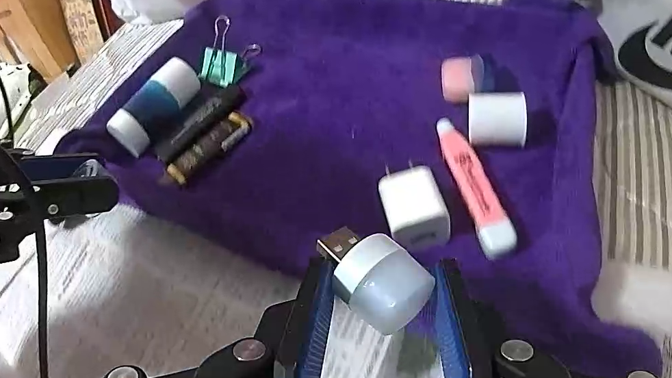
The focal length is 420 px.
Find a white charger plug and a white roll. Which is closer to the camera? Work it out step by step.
White charger plug: at (412, 208), depth ≈ 18.7 cm
White roll: at (498, 119), depth ≈ 21.8 cm
Comparison: 18.7 < 21.8
Closer: white charger plug
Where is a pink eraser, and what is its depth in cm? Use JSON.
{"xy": [460, 76], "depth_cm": 25.3}
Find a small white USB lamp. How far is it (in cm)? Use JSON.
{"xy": [385, 287], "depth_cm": 10.8}
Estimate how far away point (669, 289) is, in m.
0.16
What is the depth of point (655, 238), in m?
0.19
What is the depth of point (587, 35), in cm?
23.3
